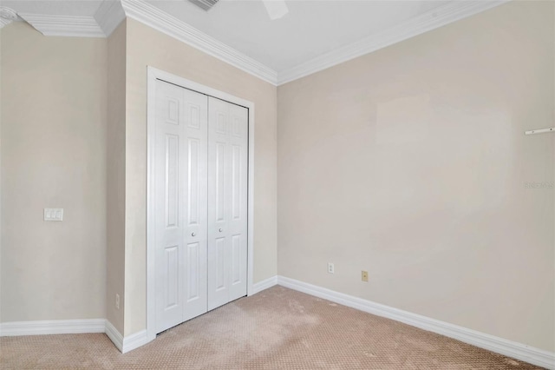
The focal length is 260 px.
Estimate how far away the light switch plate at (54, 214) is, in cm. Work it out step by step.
Edges: (43, 214), (63, 214)
True span ≈ 17.2 cm
Span in pixels = 63 - 43 = 20 px
Depth = focal length * true span / span in pixels = 260 * 17.2 / 20 = 223.6 cm
